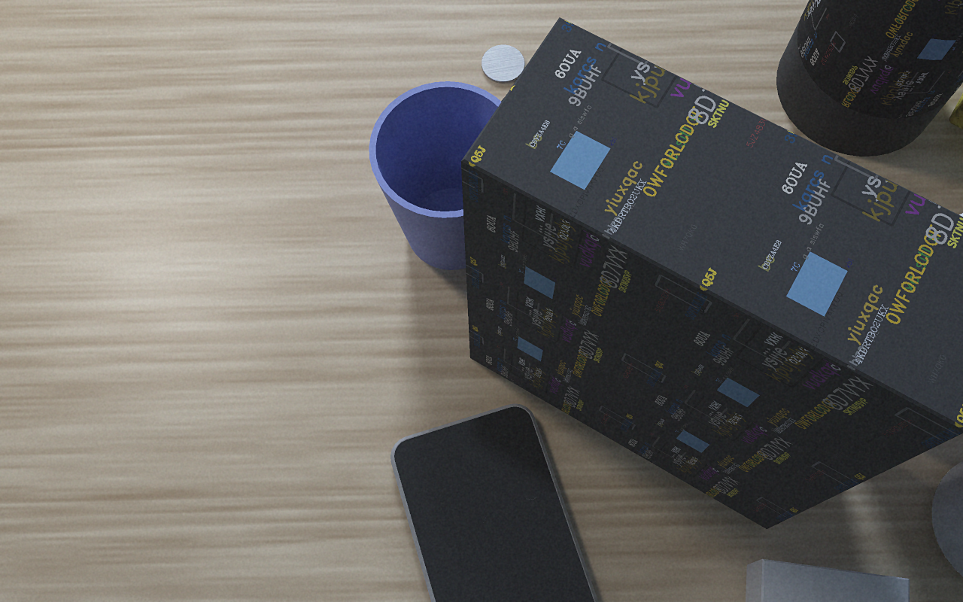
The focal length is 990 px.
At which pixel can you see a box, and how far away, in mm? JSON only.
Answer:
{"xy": [708, 282], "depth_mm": 292}

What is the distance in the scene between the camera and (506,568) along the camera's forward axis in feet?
1.505

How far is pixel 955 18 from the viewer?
16.81 inches

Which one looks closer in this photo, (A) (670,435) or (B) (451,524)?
(A) (670,435)

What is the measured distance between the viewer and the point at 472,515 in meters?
0.467

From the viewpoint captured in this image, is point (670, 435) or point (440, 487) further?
point (440, 487)

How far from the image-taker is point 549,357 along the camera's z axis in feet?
1.406

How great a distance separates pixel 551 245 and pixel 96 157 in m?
0.325

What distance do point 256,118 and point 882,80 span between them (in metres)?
0.327

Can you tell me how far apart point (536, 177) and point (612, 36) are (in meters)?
0.295

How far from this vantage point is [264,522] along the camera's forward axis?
474mm

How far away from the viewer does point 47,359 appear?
503 mm

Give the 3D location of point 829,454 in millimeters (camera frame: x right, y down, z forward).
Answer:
(122, 53, 347)

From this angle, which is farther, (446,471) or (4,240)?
(4,240)

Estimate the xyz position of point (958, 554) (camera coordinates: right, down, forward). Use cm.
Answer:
(21.7, 11.6, 45.1)

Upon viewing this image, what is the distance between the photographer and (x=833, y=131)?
528mm

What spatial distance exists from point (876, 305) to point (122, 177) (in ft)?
1.324

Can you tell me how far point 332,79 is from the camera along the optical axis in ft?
1.836
